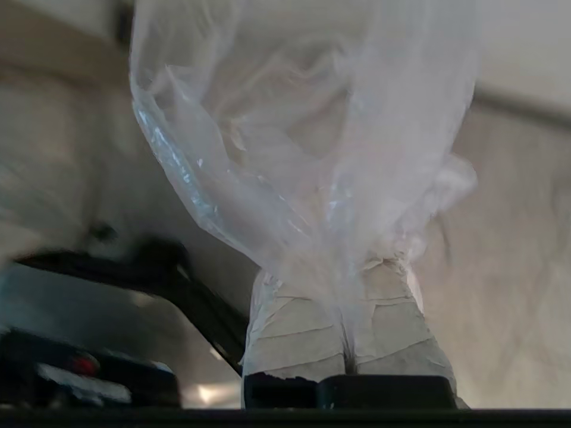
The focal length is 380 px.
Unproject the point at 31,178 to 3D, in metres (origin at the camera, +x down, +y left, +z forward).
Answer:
(-0.071, 0.512, 0.781)

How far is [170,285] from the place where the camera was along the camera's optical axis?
1.647 ft

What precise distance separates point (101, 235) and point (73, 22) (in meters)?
0.384

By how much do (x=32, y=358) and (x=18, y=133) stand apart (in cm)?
47.6

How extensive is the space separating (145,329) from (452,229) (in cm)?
48.2

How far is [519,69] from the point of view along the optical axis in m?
0.563

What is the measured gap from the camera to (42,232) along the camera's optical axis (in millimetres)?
795

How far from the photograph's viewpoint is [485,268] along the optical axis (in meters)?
0.618

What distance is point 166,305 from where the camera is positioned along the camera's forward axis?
1.558 ft

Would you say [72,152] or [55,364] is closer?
[55,364]

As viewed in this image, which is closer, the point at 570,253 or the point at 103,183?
the point at 570,253

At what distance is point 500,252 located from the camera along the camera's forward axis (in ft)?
1.998

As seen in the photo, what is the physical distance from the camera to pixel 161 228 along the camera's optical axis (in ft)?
2.413

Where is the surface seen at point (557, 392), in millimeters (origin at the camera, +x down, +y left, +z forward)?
(295, -450, 622)

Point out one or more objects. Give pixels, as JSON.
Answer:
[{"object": "trash bag", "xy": [303, 137]}]

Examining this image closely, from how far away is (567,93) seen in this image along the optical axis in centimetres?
55.5

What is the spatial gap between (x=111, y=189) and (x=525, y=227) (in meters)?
0.731

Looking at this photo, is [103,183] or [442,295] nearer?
[442,295]
